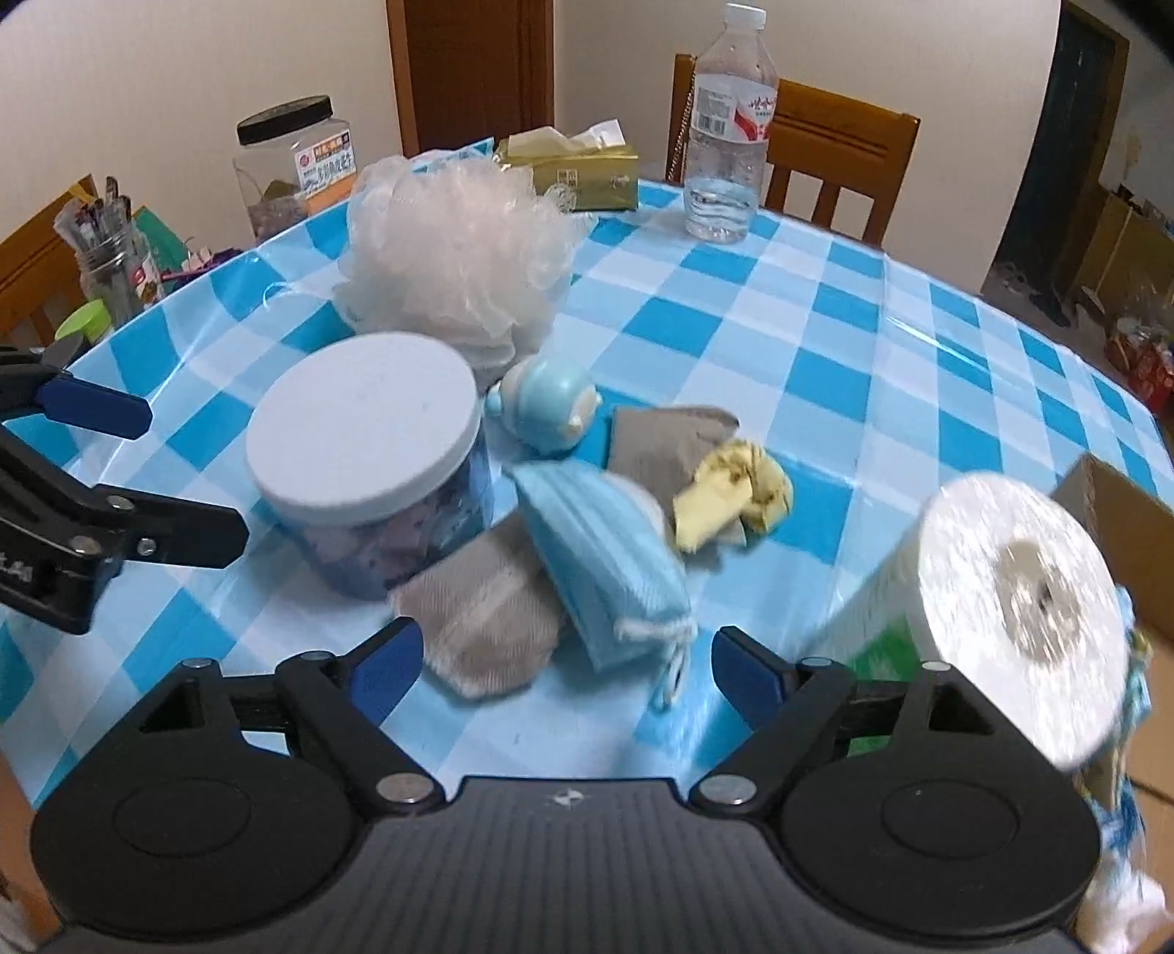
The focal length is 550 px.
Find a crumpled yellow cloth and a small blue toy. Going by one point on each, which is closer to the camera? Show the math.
Crumpled yellow cloth: at (734, 492), depth ≈ 22.6 cm
Small blue toy: at (547, 404), depth ≈ 25.3 cm
Compare the depths: 22.6 < 25.3
Closer: crumpled yellow cloth
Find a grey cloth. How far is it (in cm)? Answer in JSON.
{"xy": [483, 624], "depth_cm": 20.1}
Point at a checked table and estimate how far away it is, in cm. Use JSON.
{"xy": [843, 330], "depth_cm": 36.4}
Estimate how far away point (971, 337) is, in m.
0.378
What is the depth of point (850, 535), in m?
0.253
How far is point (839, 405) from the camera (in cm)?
31.1
